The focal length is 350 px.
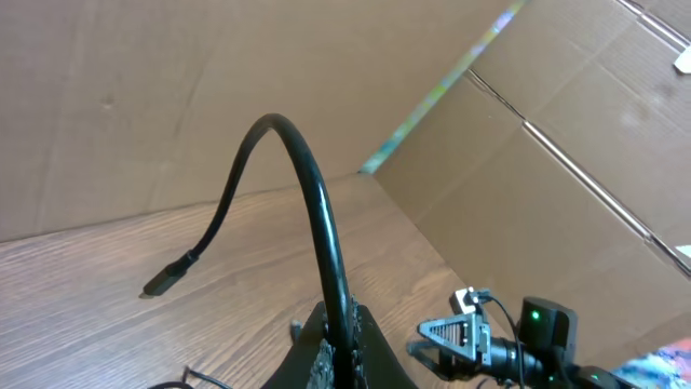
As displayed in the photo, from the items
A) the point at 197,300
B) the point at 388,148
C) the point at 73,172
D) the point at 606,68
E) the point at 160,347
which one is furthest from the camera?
the point at 388,148

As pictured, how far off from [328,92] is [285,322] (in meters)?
0.43

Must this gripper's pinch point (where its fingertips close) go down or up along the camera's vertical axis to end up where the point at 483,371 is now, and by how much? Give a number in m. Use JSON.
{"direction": "down", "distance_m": 0.218}

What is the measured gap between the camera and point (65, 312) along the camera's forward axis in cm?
43.4

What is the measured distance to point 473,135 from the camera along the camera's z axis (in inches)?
38.73

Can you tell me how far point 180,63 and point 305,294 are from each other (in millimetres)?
450

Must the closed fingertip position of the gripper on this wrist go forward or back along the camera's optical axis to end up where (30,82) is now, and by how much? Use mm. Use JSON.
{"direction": "forward", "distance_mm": 239}

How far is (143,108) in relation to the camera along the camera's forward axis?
1.422 feet

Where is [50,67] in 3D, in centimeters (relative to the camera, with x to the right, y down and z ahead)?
(-28.5, -12.3, 33.4)

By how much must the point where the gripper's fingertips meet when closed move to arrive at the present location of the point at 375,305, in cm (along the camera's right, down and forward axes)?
(6.4, 20.9, 67.6)

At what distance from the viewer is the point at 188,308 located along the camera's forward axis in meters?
0.53

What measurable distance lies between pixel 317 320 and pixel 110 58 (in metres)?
0.41

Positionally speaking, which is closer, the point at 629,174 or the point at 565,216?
the point at 629,174

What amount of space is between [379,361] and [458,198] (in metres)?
1.02

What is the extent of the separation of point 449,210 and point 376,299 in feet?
1.34

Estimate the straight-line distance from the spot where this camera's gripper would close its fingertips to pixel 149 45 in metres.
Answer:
0.41

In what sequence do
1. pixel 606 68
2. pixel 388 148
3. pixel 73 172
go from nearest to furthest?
pixel 73 172, pixel 606 68, pixel 388 148

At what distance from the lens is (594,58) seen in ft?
2.65

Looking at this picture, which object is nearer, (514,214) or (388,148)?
(514,214)

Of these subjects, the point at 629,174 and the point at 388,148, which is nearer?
the point at 629,174

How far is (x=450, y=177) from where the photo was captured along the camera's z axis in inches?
40.82

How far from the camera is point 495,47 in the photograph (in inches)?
36.28

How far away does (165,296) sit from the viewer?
0.52 metres

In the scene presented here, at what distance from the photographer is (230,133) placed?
0.57m

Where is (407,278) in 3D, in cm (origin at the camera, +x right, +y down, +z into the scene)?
(15.8, 21.5, 90.8)

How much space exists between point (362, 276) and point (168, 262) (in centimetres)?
41.5

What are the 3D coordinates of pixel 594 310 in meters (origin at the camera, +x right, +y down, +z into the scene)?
(0.629, 0.294, 0.882)
